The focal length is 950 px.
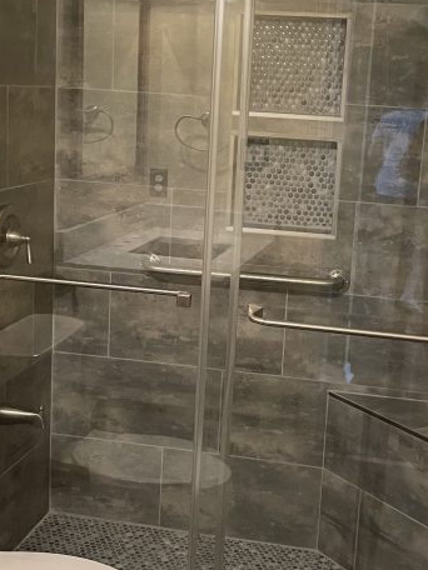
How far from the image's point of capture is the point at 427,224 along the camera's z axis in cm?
263

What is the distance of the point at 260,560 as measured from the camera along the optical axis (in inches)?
110

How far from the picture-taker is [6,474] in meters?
2.76

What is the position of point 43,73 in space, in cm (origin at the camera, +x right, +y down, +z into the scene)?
(-46, -58, 261)

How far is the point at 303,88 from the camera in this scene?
8.58 ft

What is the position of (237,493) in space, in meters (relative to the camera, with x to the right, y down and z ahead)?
(0.07, 0.59, 2.68)

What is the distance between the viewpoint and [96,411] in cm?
283

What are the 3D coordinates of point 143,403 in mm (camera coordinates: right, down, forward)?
(-204, 343, 2765)

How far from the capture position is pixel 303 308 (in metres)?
2.75

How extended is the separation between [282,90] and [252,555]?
52.7 inches

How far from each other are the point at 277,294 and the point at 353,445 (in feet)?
1.67

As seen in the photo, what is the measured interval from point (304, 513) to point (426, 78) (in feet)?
4.32

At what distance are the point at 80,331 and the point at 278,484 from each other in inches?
28.9

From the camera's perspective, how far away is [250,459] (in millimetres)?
2716

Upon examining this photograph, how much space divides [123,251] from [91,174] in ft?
0.76

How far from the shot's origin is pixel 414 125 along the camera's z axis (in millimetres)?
2586

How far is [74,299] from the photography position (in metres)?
2.74

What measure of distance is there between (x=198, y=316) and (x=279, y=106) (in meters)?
0.62
